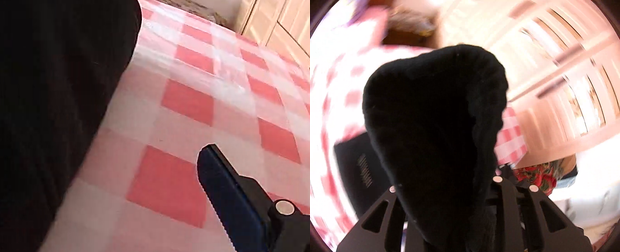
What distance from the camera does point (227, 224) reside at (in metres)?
0.094

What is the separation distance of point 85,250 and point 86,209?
27mm

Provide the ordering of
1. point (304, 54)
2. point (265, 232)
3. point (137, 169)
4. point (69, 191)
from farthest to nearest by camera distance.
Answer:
point (304, 54) > point (137, 169) > point (69, 191) > point (265, 232)

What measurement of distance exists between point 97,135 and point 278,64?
42.1 centimetres

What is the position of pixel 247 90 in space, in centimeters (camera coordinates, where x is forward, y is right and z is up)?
(35.4, 12.3, 4.1)

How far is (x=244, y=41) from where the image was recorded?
0.523 meters

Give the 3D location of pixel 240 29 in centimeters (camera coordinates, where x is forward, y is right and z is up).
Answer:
(146.9, 50.7, 51.6)

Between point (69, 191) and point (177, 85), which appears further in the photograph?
point (177, 85)

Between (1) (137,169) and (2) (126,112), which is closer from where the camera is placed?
(1) (137,169)

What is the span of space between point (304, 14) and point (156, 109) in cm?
77.8

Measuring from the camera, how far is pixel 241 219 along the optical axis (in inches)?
3.38

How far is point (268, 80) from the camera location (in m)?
0.413

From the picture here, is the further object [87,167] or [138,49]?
[138,49]

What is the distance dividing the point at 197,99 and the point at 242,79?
11.7cm

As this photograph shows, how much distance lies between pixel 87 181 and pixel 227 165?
10.0 cm

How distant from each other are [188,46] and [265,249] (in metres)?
0.358

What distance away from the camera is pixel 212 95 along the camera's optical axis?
311mm

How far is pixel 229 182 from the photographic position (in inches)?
3.76

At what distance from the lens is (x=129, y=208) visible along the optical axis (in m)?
0.168

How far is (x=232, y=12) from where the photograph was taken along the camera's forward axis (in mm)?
1714

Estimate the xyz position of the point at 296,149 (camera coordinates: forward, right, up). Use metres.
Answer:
(0.288, 0.162, -0.033)

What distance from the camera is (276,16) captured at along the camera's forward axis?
99.2 cm

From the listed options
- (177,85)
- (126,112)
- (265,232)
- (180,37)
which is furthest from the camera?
(180,37)
